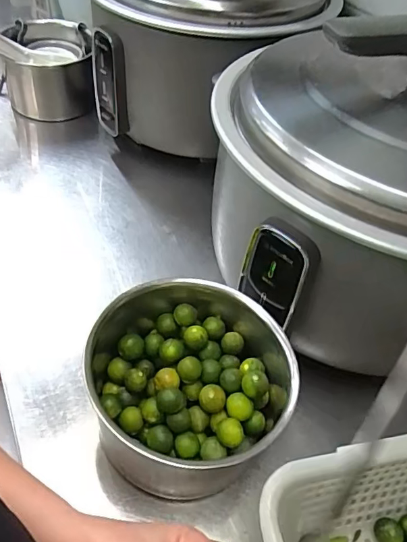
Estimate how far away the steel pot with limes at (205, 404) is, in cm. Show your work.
Edges: (191, 278), (191, 499)
Real span ≈ 23.3 cm
Span in pixels = 499 − 278 = 221 px
Focal length ≈ 450 px
Distance from the camera = focal length × real span ÷ span in pixels = 450 × 23.3 ÷ 221 = 47.4 cm
